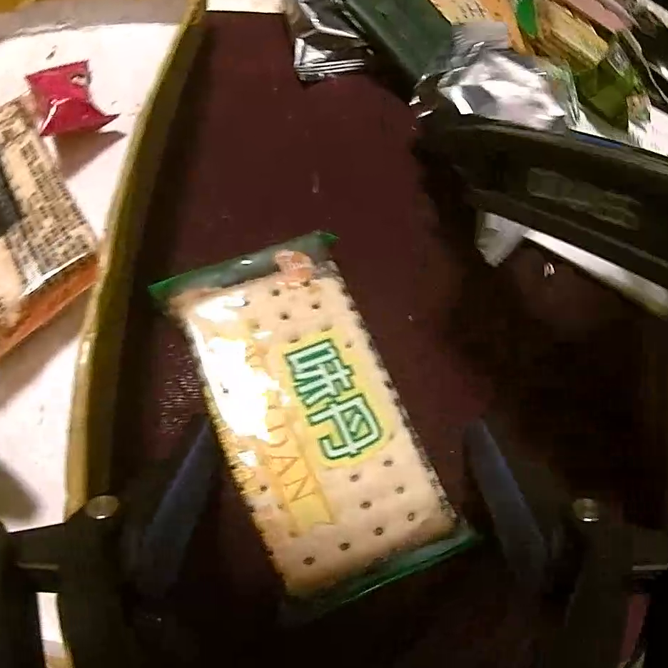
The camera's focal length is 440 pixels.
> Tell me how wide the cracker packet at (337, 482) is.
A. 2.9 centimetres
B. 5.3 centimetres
B.
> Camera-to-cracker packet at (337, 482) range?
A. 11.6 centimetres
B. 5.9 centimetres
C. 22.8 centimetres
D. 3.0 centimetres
A.
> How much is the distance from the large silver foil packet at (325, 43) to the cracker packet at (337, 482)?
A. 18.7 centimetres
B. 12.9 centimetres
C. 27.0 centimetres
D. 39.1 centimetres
A.
